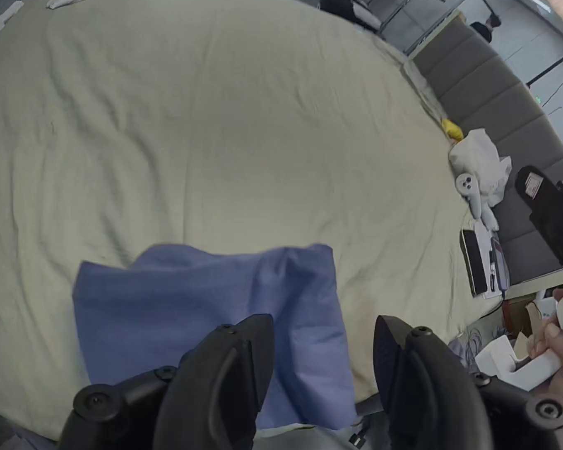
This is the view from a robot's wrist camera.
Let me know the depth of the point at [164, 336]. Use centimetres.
17 centimetres
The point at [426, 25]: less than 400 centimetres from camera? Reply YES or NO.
YES
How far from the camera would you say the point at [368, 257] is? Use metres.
0.30 metres
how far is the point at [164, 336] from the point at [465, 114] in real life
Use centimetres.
104 centimetres
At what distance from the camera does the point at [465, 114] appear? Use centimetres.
63 centimetres
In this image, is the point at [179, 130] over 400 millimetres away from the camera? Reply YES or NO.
NO
